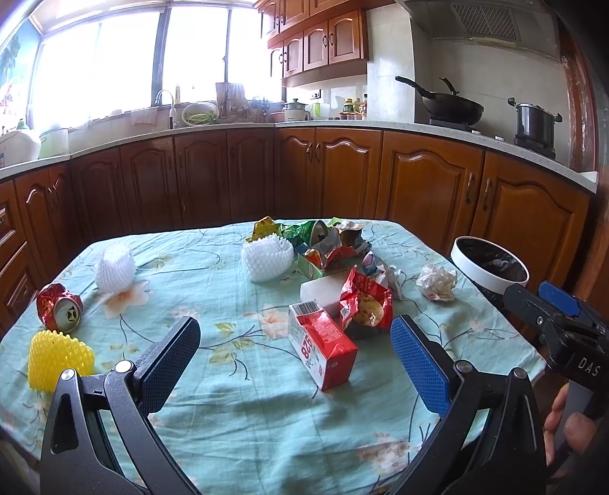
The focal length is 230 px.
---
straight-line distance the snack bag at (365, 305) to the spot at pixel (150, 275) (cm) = 34
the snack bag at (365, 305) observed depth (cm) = 25
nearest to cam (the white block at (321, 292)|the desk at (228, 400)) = desk
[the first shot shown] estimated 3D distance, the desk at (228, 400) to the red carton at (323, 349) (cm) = 10
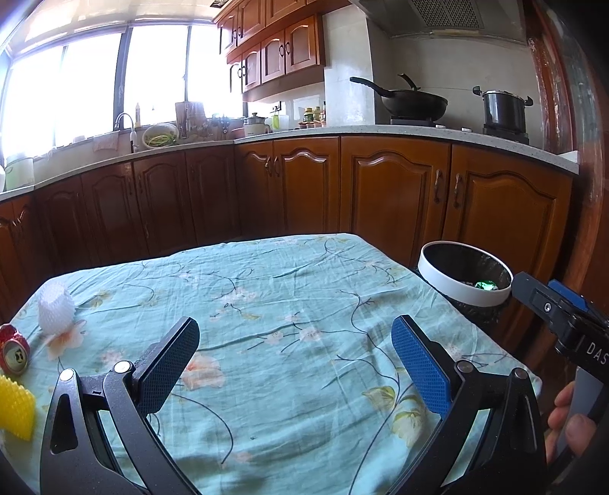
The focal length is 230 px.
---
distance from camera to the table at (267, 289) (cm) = 35
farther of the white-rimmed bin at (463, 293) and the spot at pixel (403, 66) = spot at pixel (403, 66)
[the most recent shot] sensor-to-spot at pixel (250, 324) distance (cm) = 28
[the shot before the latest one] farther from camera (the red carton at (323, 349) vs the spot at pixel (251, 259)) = spot at pixel (251, 259)
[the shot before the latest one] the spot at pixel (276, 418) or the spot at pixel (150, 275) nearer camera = spot at pixel (276, 418)
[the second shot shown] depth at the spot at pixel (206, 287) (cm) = 36
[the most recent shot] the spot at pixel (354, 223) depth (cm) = 97
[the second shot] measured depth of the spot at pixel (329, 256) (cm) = 45
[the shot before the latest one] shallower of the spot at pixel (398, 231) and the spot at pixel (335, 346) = spot at pixel (335, 346)
